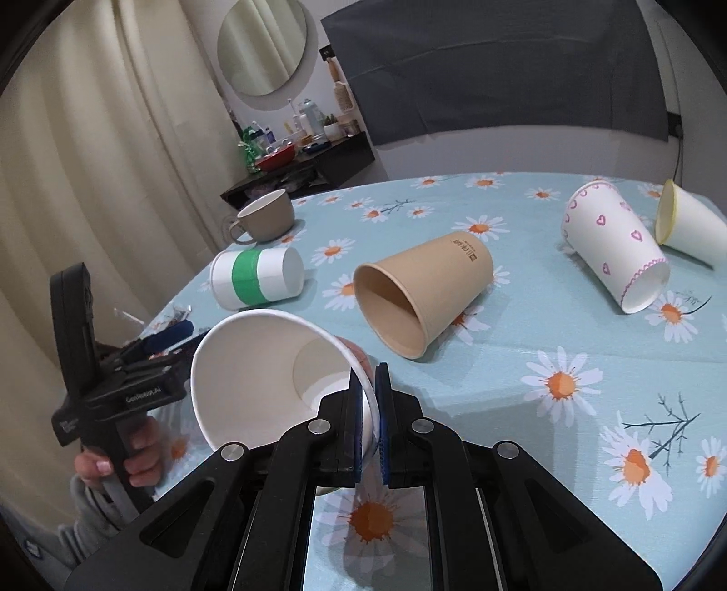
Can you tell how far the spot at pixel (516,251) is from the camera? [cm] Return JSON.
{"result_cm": 24.0}

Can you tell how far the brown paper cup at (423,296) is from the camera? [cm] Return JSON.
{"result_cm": 15.4}

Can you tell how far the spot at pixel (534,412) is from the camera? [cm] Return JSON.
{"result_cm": 13.0}

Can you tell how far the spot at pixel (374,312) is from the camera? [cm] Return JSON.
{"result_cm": 21.5}

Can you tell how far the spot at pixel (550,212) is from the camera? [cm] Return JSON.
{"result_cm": 27.0}

